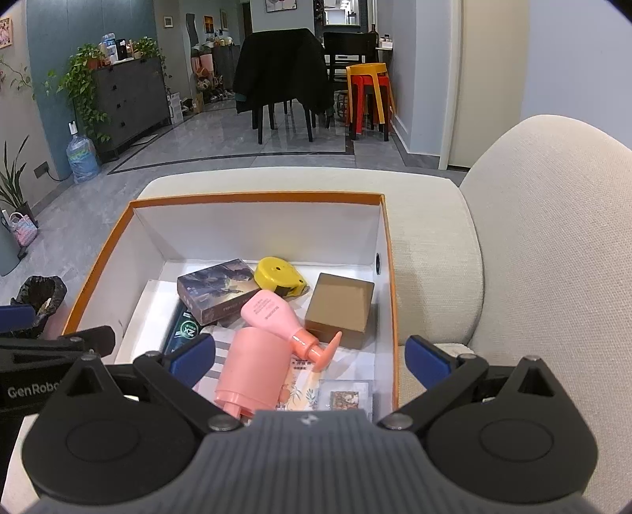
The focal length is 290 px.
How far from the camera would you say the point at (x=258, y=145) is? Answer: 207.5 cm
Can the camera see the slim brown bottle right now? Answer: No
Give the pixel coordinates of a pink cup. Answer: (x=253, y=364)
